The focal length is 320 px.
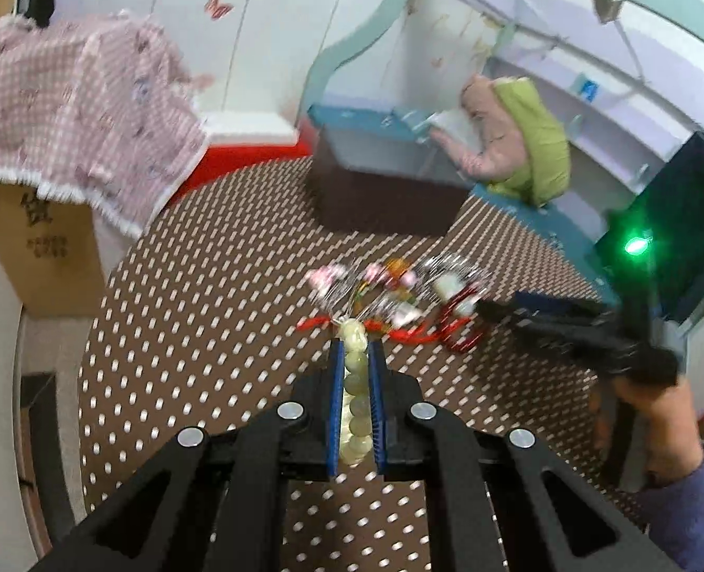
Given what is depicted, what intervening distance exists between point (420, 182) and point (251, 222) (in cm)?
15.4

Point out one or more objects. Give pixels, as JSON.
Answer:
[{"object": "pale green bead bracelet", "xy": [355, 392]}]

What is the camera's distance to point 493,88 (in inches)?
46.10

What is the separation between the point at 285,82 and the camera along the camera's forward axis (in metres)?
1.257

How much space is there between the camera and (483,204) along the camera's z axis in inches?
17.47

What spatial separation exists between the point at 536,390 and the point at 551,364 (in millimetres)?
42

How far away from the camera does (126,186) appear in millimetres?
571

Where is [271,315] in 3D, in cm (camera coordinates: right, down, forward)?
(-5.3, 2.0, 20.9)

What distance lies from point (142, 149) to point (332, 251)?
0.933 metres

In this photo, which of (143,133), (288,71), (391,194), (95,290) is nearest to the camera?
(391,194)

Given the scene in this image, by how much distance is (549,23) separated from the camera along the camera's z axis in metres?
1.032

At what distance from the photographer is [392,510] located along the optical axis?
0.460 feet

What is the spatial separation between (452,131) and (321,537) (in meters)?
1.586

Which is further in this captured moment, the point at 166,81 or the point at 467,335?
the point at 166,81

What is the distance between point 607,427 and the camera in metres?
0.167

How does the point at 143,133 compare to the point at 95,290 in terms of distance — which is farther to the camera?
the point at 143,133

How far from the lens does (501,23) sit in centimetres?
134.6

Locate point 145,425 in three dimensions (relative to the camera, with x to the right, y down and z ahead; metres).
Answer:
(-0.108, 0.075, 0.132)
